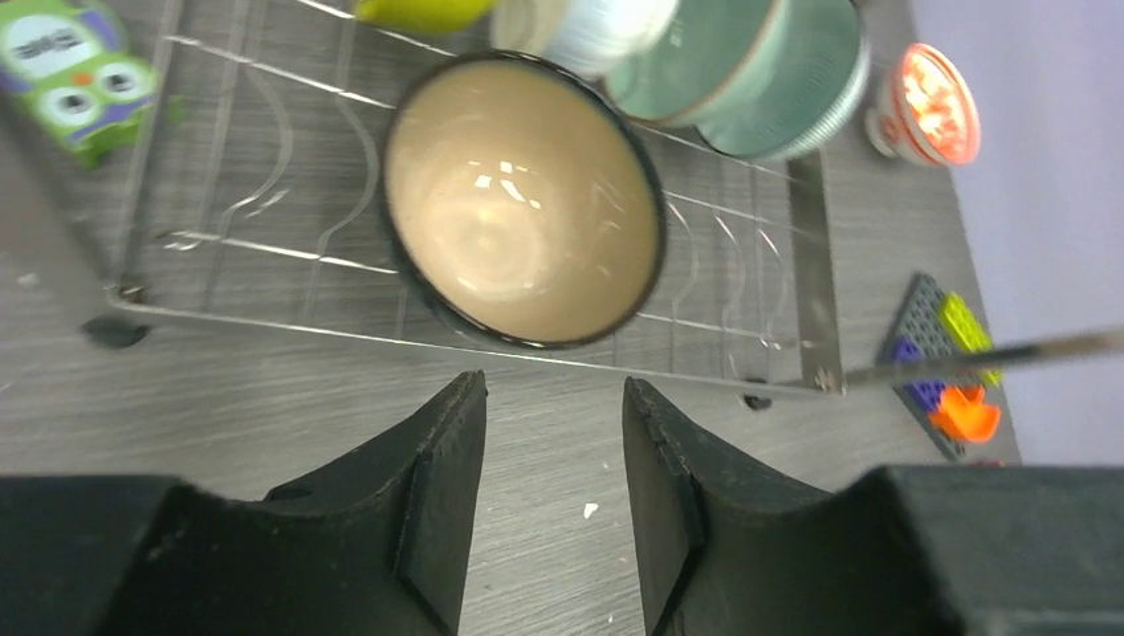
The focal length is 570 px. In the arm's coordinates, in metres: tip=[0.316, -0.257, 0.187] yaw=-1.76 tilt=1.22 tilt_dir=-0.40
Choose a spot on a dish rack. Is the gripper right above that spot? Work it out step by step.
Dish rack: pixel (251, 257)
Where the gripper would land: (391, 439)
Gap right in the image ≈ -0.075 m
Gap up in the image ≈ 0.082 m
Image right, in the arm's axes = (cos(yaw), sin(yaw)) = (cos(-1.76), sin(-1.76)) = (-0.188, -0.982)
Image up, in the arm's axes = (-sin(yaw), cos(yaw)) = (0.982, -0.188)
Move = gap right × image right + gap up × image up = -0.075 × (-0.188, -0.982) + 0.082 × (0.982, -0.188) = (0.095, 0.058) m
Goal = tip + move = (0.316, -0.257) + (0.095, 0.058) = (0.411, -0.199) m
Length of the move = √(0.095² + 0.058²) = 0.111 m
Lined up (within 0.02 m)? 0.111 ≥ 0.02, so no
